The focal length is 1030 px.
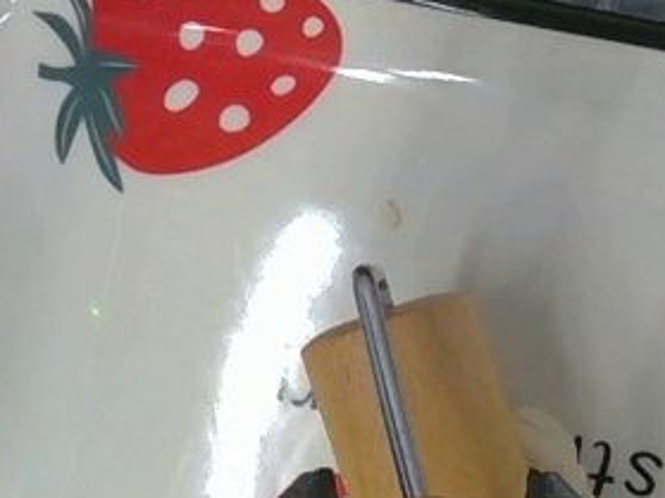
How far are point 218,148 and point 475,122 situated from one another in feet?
0.227

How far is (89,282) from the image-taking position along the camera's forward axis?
0.292m

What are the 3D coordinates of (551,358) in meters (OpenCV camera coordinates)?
(0.055, 0.027, 0.252)

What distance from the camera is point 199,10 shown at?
11.36 inches

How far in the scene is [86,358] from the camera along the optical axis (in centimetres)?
29.0

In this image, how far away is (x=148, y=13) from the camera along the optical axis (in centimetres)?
29.2

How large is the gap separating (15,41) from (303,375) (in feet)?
0.405

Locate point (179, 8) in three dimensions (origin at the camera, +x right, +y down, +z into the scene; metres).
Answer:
(-0.039, -0.063, 0.290)

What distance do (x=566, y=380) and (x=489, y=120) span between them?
6.8cm

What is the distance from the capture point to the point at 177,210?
0.286 m

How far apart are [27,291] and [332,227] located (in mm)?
90

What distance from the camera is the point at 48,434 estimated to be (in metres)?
0.292

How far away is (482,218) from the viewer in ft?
0.856

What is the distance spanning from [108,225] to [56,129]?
0.031m

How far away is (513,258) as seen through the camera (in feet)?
0.844

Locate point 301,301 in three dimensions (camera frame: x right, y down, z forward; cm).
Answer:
(-0.7, 1.4, 27.3)

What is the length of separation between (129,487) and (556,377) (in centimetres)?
12.0

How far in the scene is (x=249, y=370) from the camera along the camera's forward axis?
0.276 metres
